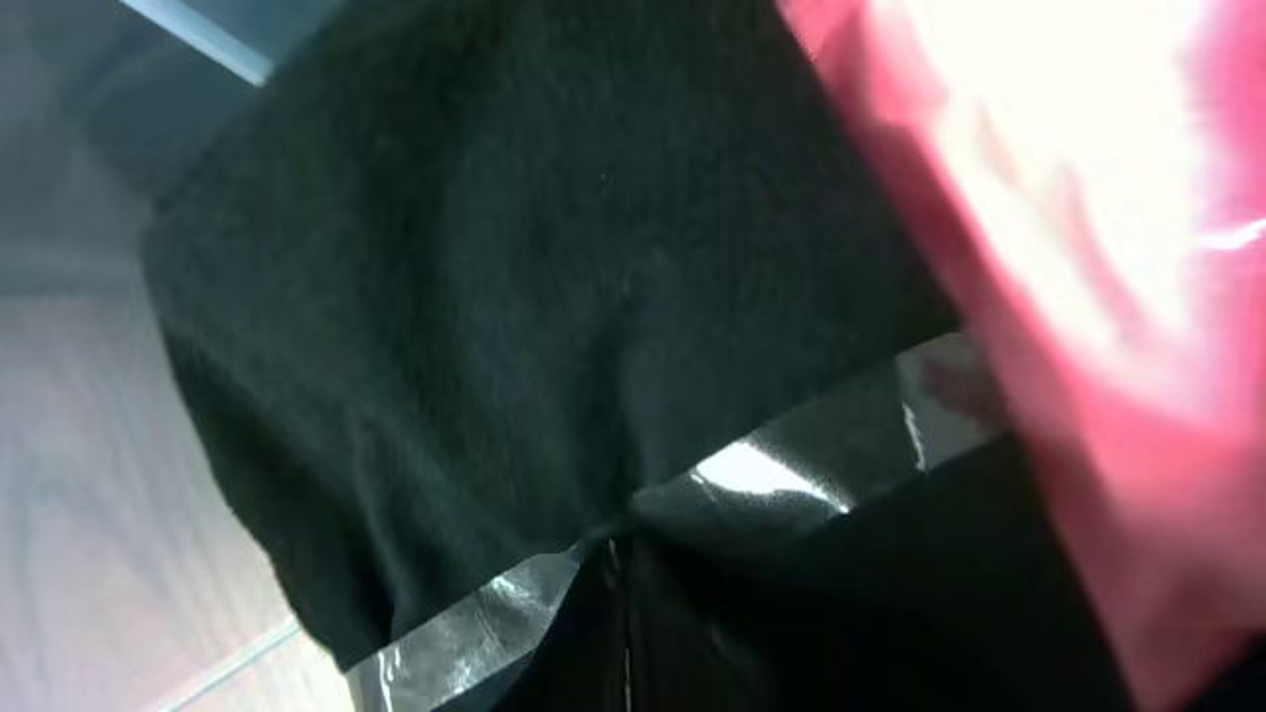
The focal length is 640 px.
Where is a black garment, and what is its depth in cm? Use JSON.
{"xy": [529, 254], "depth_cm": 11.3}
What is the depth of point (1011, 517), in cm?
10.2
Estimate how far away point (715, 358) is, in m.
0.107
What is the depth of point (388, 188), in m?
0.113
